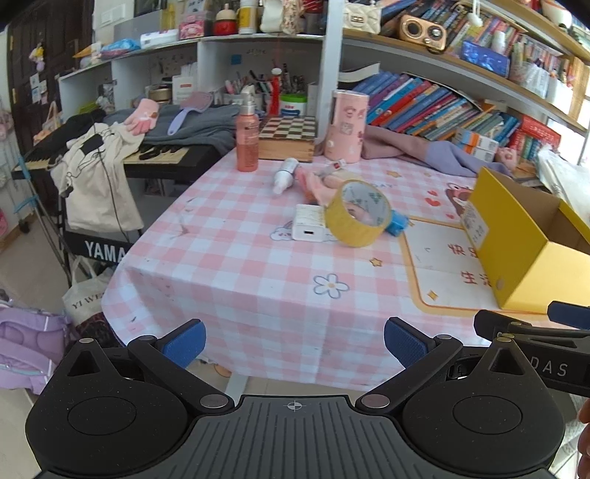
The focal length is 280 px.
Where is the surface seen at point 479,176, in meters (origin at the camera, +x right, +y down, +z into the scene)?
(0.311, -0.133, 0.379)

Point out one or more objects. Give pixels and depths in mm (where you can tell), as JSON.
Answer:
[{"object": "yellow tape roll", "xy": [357, 213]}, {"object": "white charger", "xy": [308, 227], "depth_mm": 355}, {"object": "small white bottle", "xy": [284, 179], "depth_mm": 449}, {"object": "open yellow cardboard box", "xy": [516, 235], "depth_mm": 274}]

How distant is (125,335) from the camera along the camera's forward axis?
371 mm

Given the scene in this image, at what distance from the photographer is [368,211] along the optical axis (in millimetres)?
404

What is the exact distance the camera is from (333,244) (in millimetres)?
366

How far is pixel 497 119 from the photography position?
2.103 feet

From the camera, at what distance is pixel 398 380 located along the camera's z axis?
68 millimetres

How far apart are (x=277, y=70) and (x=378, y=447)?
2.638 feet

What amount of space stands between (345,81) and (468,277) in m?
0.62

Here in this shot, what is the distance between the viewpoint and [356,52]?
76.1cm

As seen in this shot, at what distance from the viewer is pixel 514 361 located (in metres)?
0.07

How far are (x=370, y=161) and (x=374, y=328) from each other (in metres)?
0.47

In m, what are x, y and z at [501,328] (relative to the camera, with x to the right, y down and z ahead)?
(0.121, 0.044, 0.125)

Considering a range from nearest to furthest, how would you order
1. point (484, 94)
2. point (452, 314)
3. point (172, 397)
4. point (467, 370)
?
1. point (172, 397)
2. point (467, 370)
3. point (452, 314)
4. point (484, 94)

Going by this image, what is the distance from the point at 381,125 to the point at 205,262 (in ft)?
2.30

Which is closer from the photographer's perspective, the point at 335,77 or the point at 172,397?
the point at 172,397

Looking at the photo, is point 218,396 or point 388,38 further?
point 388,38

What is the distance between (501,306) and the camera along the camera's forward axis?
0.947 ft
